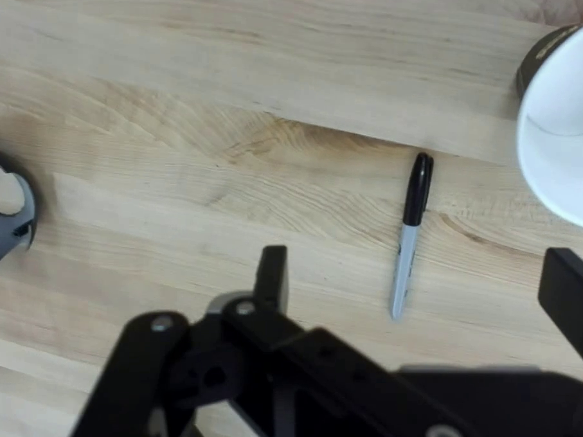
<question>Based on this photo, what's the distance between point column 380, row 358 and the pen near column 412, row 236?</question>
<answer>Point column 380, row 358 and the pen near column 412, row 236 are 122 millimeters apart.</answer>
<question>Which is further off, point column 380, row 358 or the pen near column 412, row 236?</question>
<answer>Of the two, point column 380, row 358 and the pen near column 412, row 236, the farther is point column 380, row 358.</answer>
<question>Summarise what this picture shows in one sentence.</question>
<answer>A gripper is held over a wooden surface with a capped marker, part of a cup and a partly visible grey object on it.</answer>
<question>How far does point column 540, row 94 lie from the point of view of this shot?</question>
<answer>Point column 540, row 94 is at a depth of 260 millimeters.</answer>
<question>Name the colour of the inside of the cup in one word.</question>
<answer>White</answer>
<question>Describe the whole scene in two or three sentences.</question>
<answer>A marker with its cap on lies on a light wooden surface, with a cup partly visible at the upper right. A rounded grey object is cut off by the left edge. Dark gripper parts fill much of the bottom of the view.</answer>
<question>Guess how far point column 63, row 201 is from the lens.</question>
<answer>The depth of point column 63, row 201 is 411 millimeters.</answer>
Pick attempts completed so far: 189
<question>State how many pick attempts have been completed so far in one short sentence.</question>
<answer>189 pick attempts have been completed so far.</answer>
